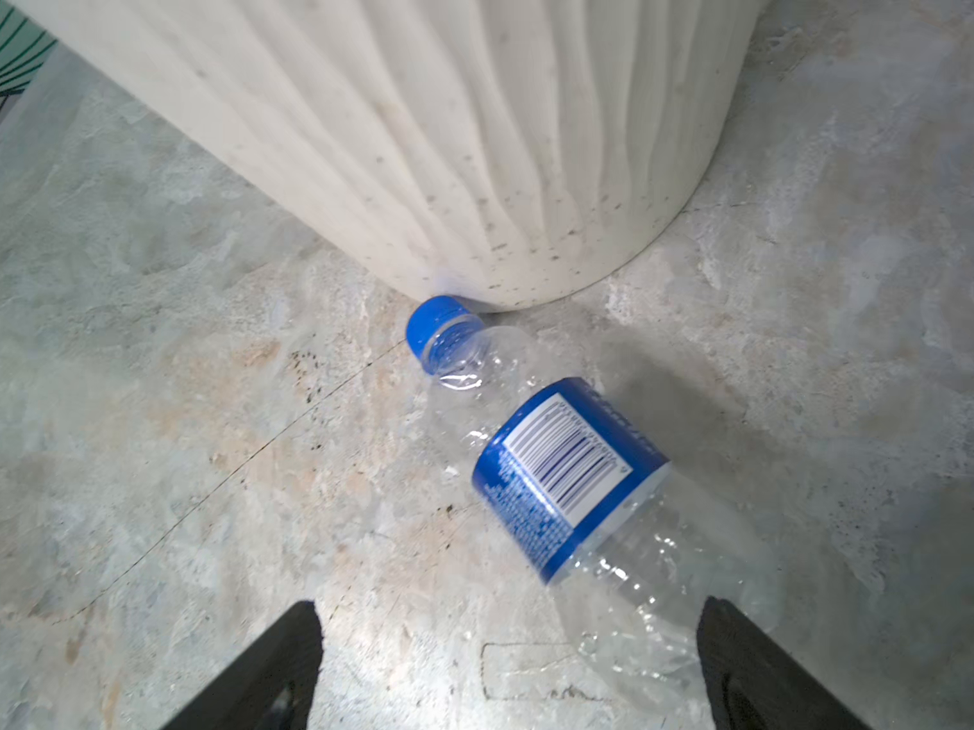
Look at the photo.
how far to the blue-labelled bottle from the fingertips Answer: The blue-labelled bottle lies roughly 5.6 cm from the fingertips.
